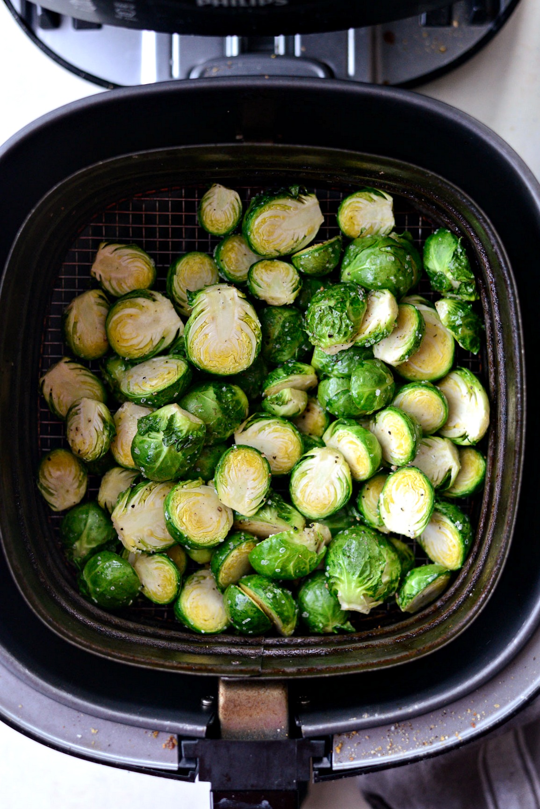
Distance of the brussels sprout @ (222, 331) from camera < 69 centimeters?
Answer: yes
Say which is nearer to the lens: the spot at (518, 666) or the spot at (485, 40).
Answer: the spot at (518, 666)
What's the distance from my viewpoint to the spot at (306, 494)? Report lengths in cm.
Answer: 40.3 centimeters
